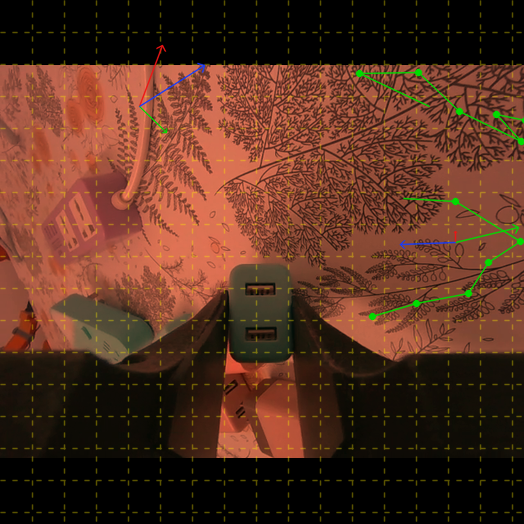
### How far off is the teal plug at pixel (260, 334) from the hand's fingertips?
roughly 2.3 centimeters

